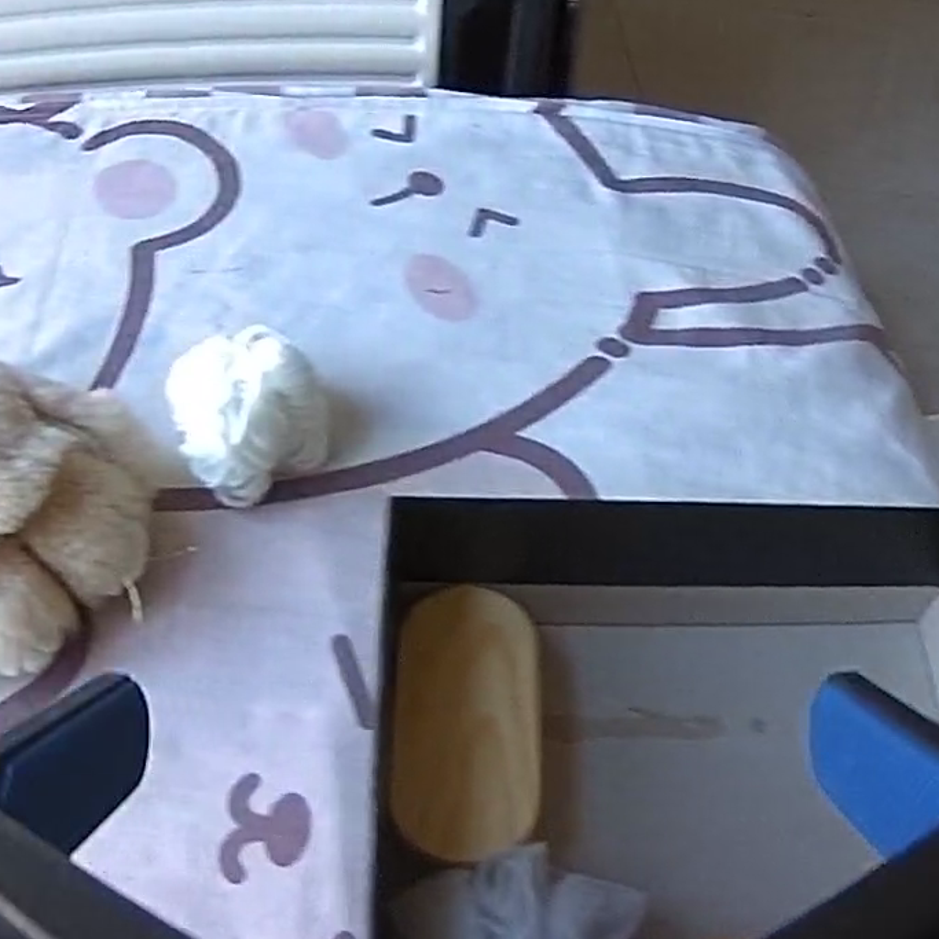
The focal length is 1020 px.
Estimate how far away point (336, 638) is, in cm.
32.5
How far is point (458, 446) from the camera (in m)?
0.39
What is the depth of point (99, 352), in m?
0.40
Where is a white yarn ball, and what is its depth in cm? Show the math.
Location: (248, 403)
Edges: (183, 447), (316, 376)
Size in pixels = sqrt((316 - 183)**2 + (447 - 376)**2) = 151 px
Real size ~ 5.2 cm
Distance from the camera = focal length * real size / size in pixels = 1020 * 5.2 / 151 = 35.1 cm
